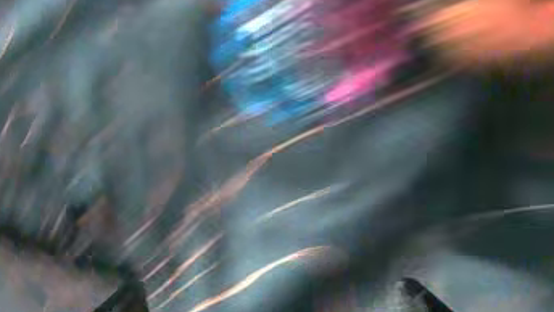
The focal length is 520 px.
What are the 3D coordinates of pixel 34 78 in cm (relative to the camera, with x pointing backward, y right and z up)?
(-20.8, -9.8, 3.2)

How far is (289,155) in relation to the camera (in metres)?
0.15

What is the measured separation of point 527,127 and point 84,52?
0.15m

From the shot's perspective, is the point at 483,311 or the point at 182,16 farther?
the point at 182,16

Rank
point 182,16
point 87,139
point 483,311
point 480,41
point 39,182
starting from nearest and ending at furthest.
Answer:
point 480,41 < point 483,311 < point 182,16 < point 87,139 < point 39,182

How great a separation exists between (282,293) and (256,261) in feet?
0.04

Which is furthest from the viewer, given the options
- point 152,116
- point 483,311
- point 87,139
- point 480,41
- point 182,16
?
point 87,139

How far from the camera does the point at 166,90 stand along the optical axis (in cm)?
16.8

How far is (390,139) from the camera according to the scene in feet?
0.42

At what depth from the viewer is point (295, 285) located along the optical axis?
0.539 ft

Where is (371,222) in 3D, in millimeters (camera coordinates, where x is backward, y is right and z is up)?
(-140, 25, -18)

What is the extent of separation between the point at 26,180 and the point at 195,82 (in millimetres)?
125

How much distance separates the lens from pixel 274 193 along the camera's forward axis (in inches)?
6.16

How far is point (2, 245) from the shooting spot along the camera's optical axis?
0.28 m

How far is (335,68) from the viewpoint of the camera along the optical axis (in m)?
0.13

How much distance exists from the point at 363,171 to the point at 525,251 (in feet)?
0.14

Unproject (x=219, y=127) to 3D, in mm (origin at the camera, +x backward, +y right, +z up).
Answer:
(-160, -18, 9)

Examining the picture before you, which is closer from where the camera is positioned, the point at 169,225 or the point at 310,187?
the point at 310,187

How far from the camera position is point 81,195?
0.711 feet

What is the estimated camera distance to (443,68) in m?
0.12

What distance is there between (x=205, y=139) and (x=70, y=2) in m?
0.07

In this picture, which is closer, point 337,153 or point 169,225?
point 337,153

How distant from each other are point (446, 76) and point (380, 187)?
0.111 feet
